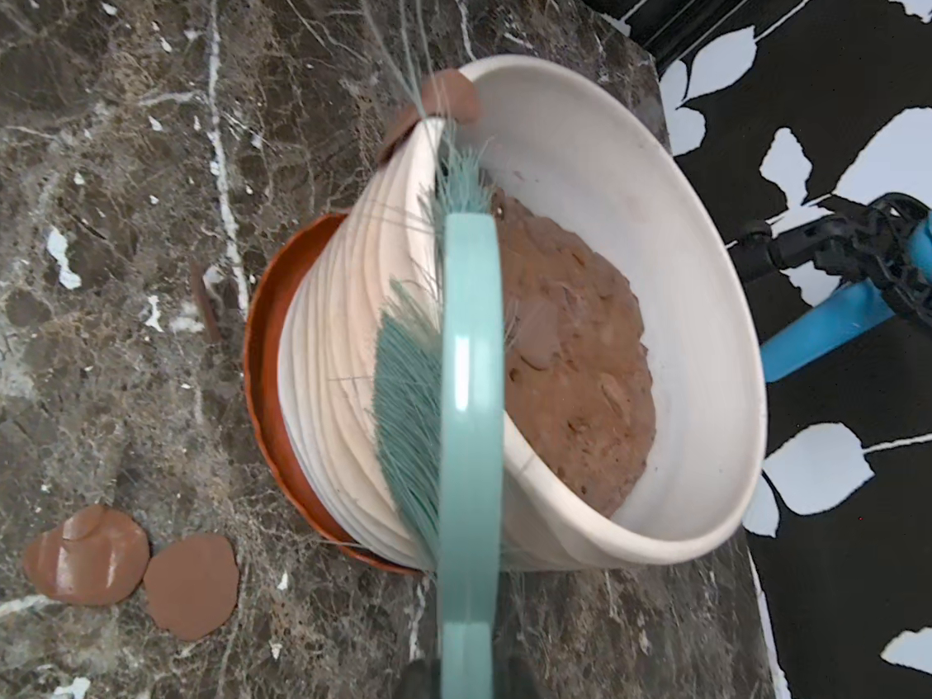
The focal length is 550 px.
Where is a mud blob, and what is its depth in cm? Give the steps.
Pixel: (85, 563)
Endpoints: (66, 520), (114, 602)
Size in the image = √((114 - 66)² + (602 - 520)²) = 95 px
Physical size ≈ 3.9 cm
Distance from the camera = focal length × physical size / size in the image = 550 × 3.9 / 95 = 22.6 cm
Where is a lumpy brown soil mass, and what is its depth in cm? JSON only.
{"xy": [580, 404], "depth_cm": 28.1}
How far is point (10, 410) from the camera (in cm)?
23.7
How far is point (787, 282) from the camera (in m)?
0.58
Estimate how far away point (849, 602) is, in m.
0.49
